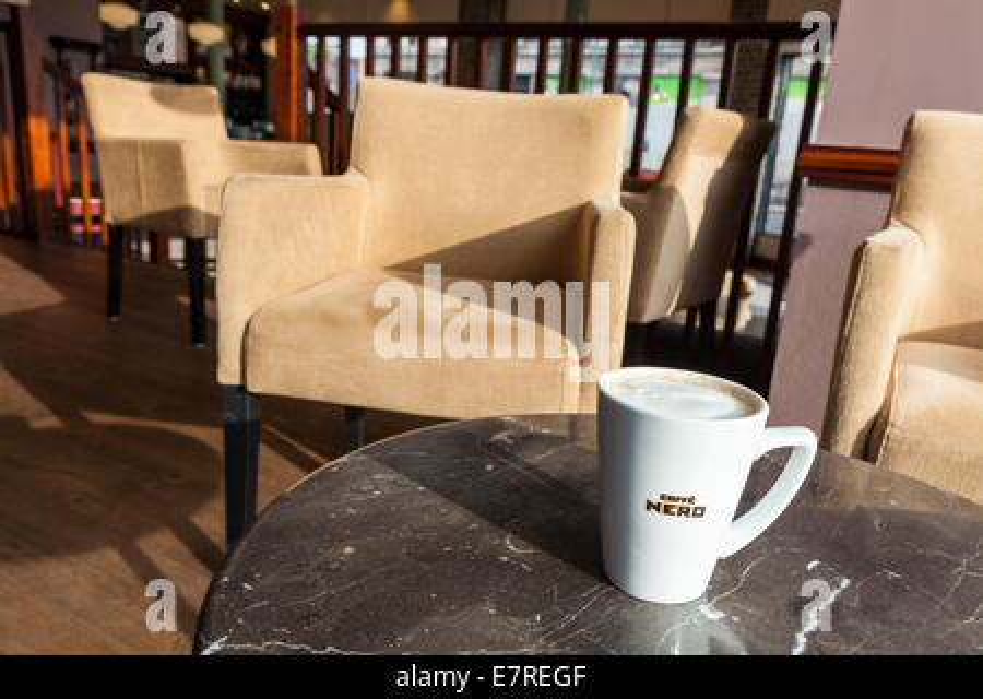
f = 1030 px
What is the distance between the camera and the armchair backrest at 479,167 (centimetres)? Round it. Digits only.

183

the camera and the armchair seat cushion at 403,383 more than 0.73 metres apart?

yes

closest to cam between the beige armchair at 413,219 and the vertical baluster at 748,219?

beige armchair

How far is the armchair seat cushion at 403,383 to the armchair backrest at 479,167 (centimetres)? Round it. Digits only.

51

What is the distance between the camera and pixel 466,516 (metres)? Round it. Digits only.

0.97

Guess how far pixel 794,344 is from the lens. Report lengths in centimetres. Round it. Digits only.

204

